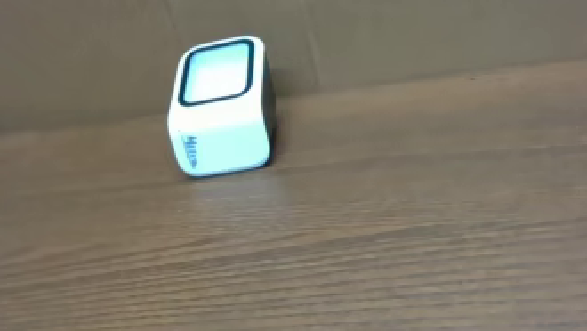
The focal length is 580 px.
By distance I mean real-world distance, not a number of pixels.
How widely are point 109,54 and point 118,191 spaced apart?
21.4 cm

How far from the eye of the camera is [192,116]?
1.699ft

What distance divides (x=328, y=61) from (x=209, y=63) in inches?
5.58

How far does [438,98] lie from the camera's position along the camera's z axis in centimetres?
57.1

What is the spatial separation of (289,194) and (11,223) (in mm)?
282

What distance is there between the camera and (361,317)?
13.53 inches

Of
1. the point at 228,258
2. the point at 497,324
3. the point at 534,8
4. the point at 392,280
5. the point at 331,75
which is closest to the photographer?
the point at 497,324

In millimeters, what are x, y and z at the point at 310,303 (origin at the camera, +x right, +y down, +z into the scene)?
(11, 87, 365)

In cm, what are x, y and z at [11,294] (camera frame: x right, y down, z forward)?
(-22.4, 10.2, 45.1)

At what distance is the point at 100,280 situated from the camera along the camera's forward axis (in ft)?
1.444

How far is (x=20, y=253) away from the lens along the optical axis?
0.504m

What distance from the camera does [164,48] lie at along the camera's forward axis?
2.211 feet

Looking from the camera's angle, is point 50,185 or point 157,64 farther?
point 157,64

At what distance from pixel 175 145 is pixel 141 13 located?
0.693ft

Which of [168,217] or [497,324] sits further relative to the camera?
[168,217]

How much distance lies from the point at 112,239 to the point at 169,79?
265 millimetres

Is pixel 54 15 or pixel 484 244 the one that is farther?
pixel 54 15

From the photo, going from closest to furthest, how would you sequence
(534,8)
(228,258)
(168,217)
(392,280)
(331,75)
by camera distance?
(392,280) < (228,258) < (168,217) < (534,8) < (331,75)

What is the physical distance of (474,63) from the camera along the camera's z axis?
601 millimetres

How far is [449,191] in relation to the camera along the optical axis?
1.422ft

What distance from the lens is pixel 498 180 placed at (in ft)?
1.411

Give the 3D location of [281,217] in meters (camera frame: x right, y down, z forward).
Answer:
(-0.009, 0.041, 0.455)

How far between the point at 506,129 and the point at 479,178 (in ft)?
0.255
